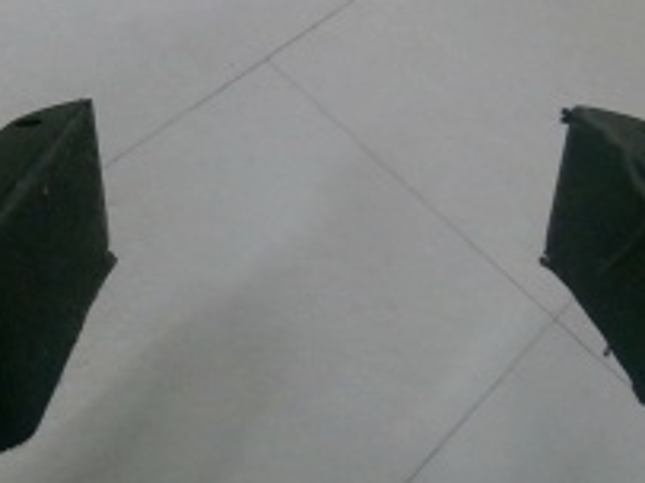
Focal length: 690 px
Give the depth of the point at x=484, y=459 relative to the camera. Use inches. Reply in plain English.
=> The point at x=484, y=459 sits 5.4 inches from the camera.
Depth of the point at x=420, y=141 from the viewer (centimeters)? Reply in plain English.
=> The camera is separated from the point at x=420, y=141 by 16.8 centimeters.
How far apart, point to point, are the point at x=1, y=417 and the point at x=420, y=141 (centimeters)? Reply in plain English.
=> The vector from the point at x=1, y=417 to the point at x=420, y=141 has a length of 11.6 centimeters.
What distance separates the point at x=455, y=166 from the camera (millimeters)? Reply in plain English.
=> From where the picture was taken, the point at x=455, y=166 is about 166 millimeters away.
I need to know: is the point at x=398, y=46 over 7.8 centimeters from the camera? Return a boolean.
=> True
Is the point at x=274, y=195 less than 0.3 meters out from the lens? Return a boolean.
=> True
